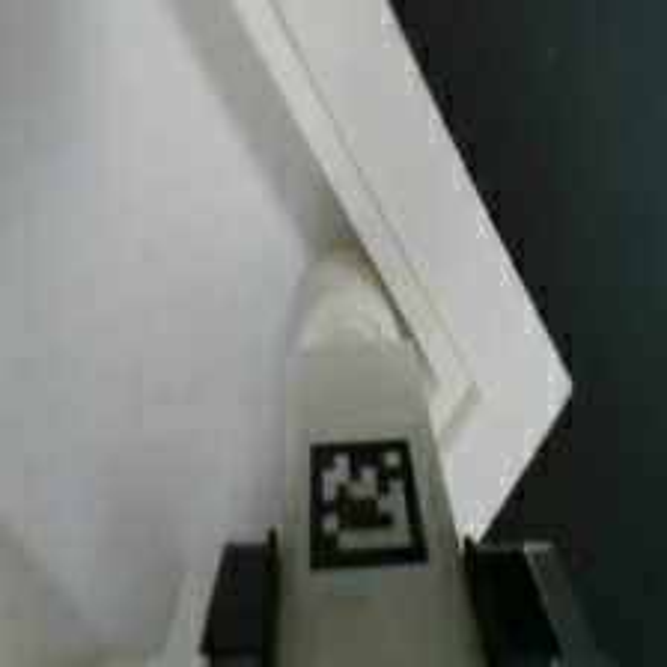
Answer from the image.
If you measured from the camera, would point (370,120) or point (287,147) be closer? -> point (370,120)
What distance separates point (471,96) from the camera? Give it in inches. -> roughly 6.0 inches
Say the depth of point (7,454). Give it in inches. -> roughly 6.1 inches
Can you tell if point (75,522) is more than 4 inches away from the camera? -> yes
